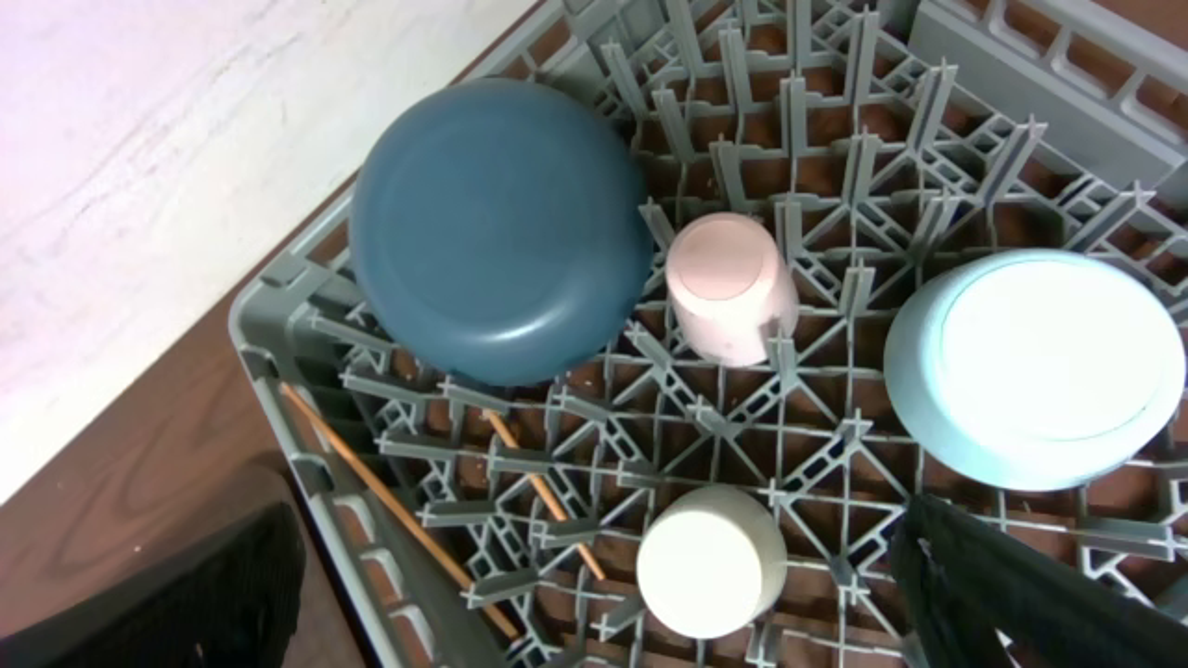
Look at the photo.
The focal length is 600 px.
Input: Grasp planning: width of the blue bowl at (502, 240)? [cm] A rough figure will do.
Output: Roughly 19 centimeters.
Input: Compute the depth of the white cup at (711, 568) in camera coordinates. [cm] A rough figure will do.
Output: Roughly 27 centimeters.
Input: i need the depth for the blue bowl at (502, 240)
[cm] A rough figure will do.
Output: Roughly 35 centimeters.
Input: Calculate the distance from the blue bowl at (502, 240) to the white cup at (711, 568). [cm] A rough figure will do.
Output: Roughly 21 centimeters.
